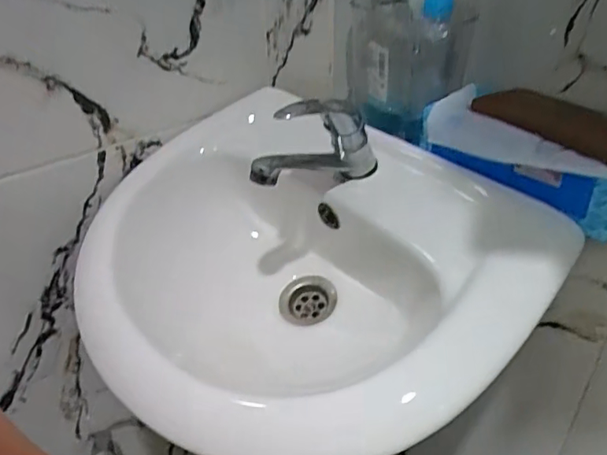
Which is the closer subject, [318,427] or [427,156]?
[318,427]

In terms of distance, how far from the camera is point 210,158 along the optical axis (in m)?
0.617

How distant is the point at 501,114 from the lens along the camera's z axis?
478mm

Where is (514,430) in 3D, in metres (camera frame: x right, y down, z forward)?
(0.229, 0.221, 0.594)

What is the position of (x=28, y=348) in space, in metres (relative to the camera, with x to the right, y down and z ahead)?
(-0.306, 0.135, 0.623)

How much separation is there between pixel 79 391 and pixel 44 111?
1.173ft

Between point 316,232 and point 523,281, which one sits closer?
point 523,281

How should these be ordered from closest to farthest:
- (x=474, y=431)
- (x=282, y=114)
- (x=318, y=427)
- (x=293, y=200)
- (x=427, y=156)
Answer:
(x=318, y=427) → (x=282, y=114) → (x=427, y=156) → (x=293, y=200) → (x=474, y=431)

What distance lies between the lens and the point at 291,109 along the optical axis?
17.96 inches

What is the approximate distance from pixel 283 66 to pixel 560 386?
0.454 metres

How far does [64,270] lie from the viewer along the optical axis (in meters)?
0.613

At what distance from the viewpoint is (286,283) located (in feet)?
1.899

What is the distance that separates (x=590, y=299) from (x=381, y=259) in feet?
0.627

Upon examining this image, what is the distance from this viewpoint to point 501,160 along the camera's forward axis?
0.446m

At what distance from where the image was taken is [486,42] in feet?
1.702

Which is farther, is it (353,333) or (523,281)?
(353,333)

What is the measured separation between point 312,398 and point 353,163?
21.3 centimetres

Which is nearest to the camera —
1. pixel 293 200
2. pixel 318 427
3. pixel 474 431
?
pixel 318 427

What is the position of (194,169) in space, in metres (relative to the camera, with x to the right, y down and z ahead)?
(-0.121, -0.065, 0.620)

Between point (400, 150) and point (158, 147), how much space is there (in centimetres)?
27.1

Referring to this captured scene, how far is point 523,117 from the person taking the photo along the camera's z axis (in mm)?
471

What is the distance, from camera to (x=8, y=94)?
50.3cm

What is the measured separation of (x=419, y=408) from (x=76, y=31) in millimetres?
434
